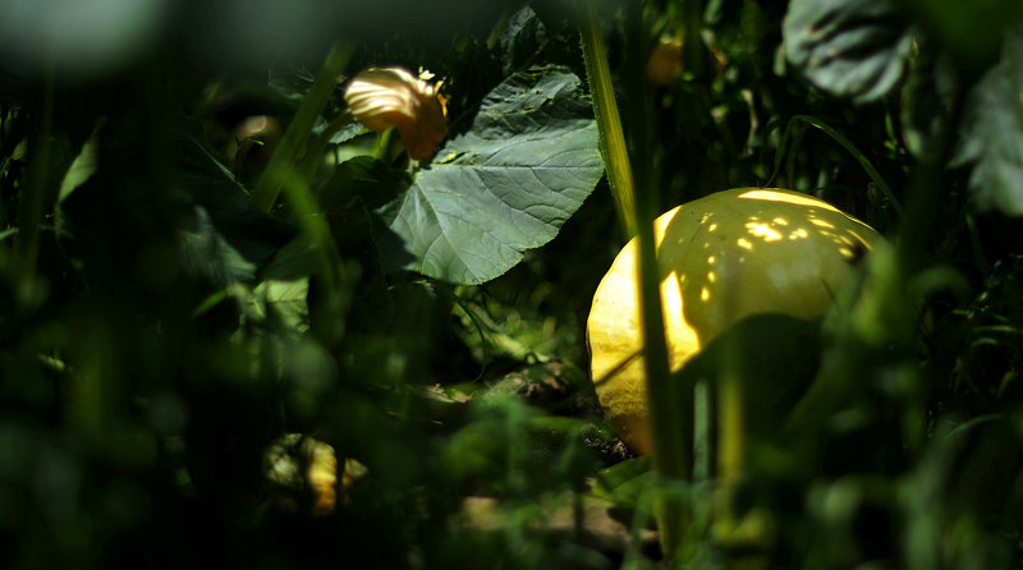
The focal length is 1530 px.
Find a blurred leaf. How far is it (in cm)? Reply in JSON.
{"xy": [498, 183], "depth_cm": 134.1}
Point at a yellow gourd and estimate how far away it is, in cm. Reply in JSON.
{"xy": [718, 283], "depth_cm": 114.1}
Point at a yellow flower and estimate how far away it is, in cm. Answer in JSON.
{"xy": [400, 107], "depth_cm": 121.6}
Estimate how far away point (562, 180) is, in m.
1.326
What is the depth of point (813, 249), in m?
1.152
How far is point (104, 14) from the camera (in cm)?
103.1
